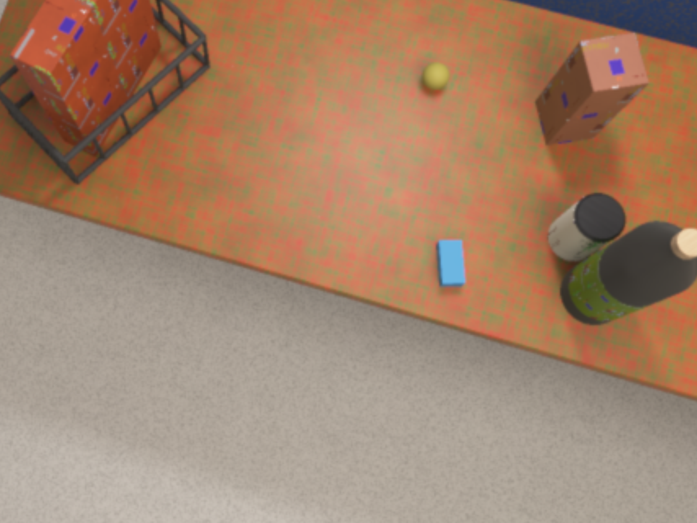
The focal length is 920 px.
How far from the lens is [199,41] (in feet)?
4.13

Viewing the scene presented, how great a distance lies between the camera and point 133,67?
1.28 meters

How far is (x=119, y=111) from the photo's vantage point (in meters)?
1.23

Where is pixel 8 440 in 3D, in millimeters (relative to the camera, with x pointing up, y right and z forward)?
(-364, -687, 1819)

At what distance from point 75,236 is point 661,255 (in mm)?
1257

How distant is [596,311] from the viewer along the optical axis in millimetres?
1251

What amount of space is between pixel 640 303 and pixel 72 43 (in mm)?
741

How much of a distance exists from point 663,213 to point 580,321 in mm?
203

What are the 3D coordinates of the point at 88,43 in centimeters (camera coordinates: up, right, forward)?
(26.7, -31.7, 109.1)

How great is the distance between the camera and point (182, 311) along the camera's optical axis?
6.250 feet

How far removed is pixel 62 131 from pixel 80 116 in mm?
94

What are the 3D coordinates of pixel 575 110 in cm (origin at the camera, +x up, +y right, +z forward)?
(19.9, 29.4, 124.7)

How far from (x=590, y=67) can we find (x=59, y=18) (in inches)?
25.74

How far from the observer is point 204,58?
4.346 feet

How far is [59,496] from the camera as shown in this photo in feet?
5.93

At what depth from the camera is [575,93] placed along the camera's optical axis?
1238 millimetres

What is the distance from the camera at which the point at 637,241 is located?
1096mm
